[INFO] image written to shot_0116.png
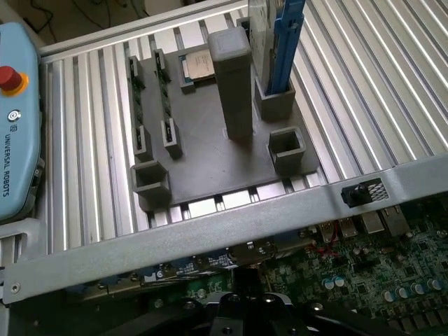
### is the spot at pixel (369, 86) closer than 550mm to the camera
Yes.

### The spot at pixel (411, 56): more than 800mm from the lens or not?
No.

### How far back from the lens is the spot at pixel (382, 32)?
~378mm.

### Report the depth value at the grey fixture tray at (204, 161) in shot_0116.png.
~325mm.

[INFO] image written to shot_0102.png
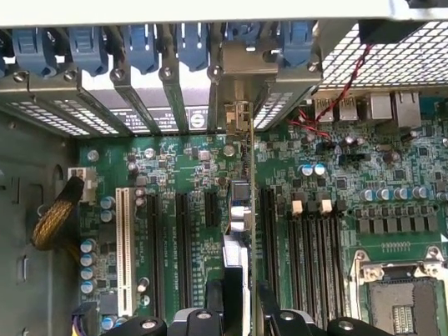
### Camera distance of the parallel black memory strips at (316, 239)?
~242mm.

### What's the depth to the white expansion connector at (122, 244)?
~226mm.

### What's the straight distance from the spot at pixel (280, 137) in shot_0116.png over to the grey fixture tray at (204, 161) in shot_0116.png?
~93mm.

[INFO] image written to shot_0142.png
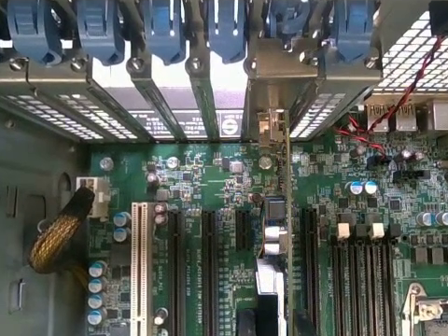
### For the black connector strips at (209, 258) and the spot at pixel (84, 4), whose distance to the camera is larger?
The black connector strips at (209, 258).

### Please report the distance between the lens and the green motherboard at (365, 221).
~228mm.

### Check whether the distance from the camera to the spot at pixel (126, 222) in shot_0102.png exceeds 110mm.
Yes.

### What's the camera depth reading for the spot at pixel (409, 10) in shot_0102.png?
~102mm.

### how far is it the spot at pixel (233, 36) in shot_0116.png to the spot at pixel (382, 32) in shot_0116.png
~291mm.

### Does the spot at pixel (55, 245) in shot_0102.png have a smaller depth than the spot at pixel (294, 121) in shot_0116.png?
Yes.

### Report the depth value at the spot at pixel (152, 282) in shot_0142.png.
~225mm.

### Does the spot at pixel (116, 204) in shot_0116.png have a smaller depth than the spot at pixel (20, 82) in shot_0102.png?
No.

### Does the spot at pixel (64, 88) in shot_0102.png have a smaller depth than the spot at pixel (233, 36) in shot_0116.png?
Yes.

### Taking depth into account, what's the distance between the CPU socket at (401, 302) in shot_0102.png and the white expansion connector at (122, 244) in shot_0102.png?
~205mm.

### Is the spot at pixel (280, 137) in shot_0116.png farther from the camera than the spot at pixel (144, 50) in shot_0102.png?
Yes.

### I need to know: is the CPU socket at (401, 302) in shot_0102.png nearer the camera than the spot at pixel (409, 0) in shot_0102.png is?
No.

